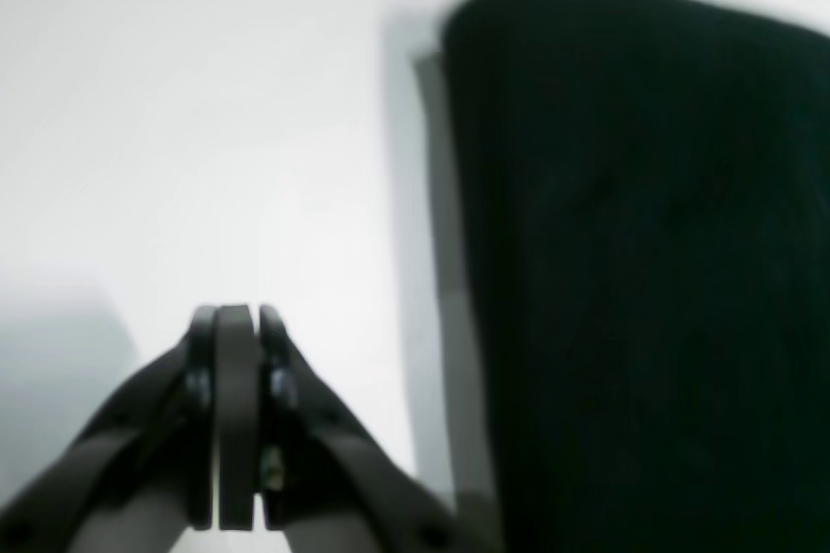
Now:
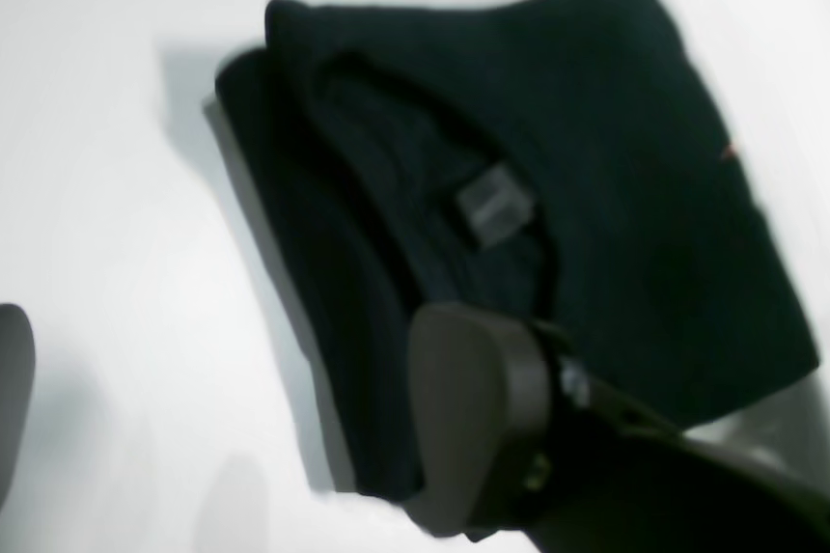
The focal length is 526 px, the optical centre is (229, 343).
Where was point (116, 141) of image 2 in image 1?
[359, 220]
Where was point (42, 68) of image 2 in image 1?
[274, 121]
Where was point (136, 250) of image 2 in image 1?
[375, 367]
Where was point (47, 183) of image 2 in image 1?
[272, 276]
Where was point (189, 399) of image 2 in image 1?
out of view
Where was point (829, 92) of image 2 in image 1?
out of view
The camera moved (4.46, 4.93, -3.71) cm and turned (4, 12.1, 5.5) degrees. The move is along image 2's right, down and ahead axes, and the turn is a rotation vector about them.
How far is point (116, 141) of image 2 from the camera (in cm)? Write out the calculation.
Same point in image 1: (359, 220)
Lens distortion: small
Corrected for the turn = (359, 220) rotated by (-4, -12.1, -5.5) degrees = (234, 255)
Disparity in x = 234 − 116 = 118 px
Pixels from centre = 234 − 229 = 5 px
Depth = (focal length × move right − pixels from centre × move ahead) ÷ disparity = (526 × 4.46 − 5 × (-3.71)) ÷ 118 = (2345.96 − (-18.55)) ÷ 118 = 2364.51 ÷ 118 = 20.0 cm
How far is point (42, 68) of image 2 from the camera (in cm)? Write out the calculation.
Same point in image 1: (274, 121)
Lens distortion: small
Corrected for the turn = (274, 121) rotated by (-4, -12.1, -5.5) degrees = (143, 164)
Disparity in x = 143 − 42 = 101 px
Pixels from centre = 143 − 229 = -86 px
Depth = (focal length × move right − pixels from centre × move ahead) ÷ disparity = (526 × 4.46 − (-86) × (-3.71)) ÷ 101 = (2345.96 − 319.06) ÷ 101 = 2026.9 ÷ 101 = 20.1 cm
